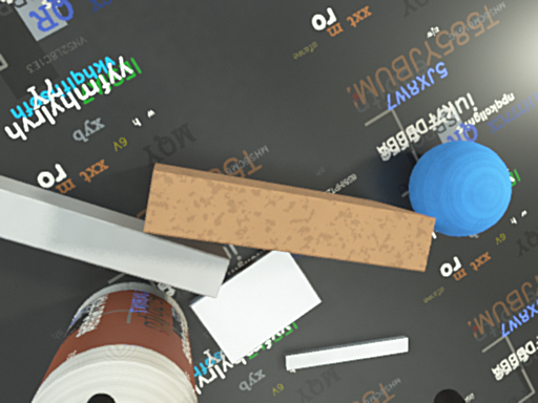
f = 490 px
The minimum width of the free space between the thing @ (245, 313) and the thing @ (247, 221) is 0.6 cm.
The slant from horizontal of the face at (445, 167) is 57 degrees.
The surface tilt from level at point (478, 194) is 11 degrees.
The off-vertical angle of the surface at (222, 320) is 90 degrees.
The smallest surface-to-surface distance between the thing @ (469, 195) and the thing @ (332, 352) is 7.7 cm.
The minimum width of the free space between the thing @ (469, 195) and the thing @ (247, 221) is 1.5 cm.
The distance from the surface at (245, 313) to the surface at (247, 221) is 9.6 cm.
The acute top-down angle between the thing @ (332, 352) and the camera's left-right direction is 3 degrees.
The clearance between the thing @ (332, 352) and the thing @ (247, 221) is 6.7 cm.
